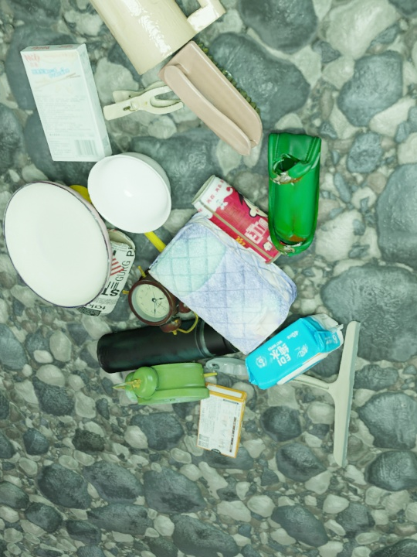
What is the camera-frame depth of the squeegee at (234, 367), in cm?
112.7
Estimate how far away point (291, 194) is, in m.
0.84
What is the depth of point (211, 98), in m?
0.82
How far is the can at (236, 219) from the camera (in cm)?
94.6
